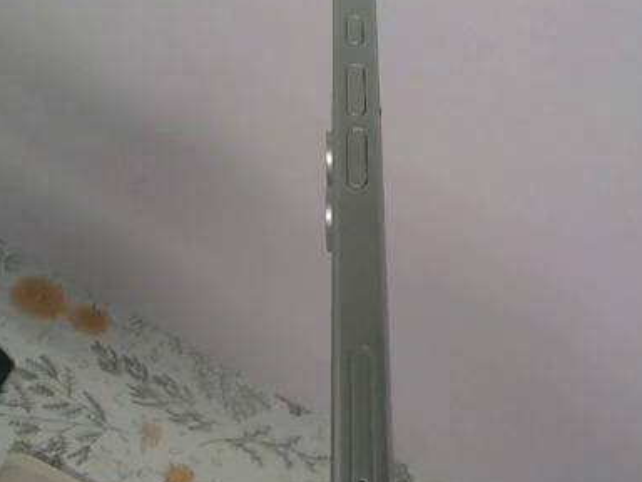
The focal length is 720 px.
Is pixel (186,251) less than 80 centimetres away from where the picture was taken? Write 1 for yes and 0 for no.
1
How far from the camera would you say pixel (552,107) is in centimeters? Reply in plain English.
40.7 centimetres from the camera.
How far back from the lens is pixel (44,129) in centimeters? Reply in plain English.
50.8 centimetres from the camera.
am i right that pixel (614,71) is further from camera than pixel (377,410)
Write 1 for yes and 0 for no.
1
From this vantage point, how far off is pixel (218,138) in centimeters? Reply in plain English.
47.6 centimetres.
